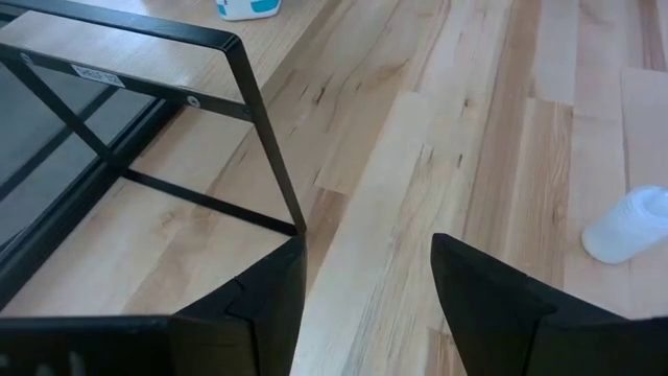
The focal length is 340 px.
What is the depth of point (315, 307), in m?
0.254
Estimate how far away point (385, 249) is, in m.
0.274
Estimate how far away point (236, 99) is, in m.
0.165
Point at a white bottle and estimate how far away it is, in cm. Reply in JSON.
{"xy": [631, 229], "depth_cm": 22.0}
